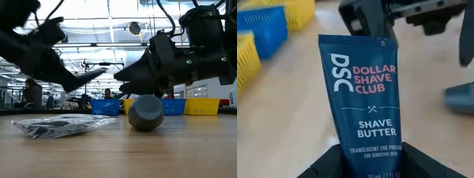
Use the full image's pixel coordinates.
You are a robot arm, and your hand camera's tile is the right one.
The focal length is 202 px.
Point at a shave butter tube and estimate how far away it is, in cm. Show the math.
Pixel: (364, 106)
Opposite edges: (336, 130), (400, 126)
Size in the image = √((400 - 336)² + (130 - 126)²) = 64 px
Physical size ≈ 2.8 cm
Distance = focal length × physical size / size in the image = 202 × 2.8 / 64 = 8.8 cm
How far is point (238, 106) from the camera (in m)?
0.287
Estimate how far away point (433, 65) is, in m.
0.273
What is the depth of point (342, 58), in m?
0.084
